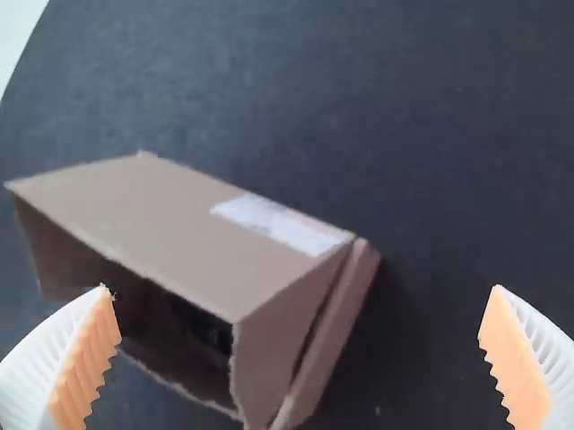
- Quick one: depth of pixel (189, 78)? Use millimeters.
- 454 millimeters
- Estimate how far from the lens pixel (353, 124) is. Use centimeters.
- 39.7 centimeters
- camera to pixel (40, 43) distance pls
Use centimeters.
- 54.9 centimeters
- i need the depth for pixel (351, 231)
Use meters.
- 0.382 meters
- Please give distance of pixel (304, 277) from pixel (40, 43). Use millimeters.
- 542 millimeters
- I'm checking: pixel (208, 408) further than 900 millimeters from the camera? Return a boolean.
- false
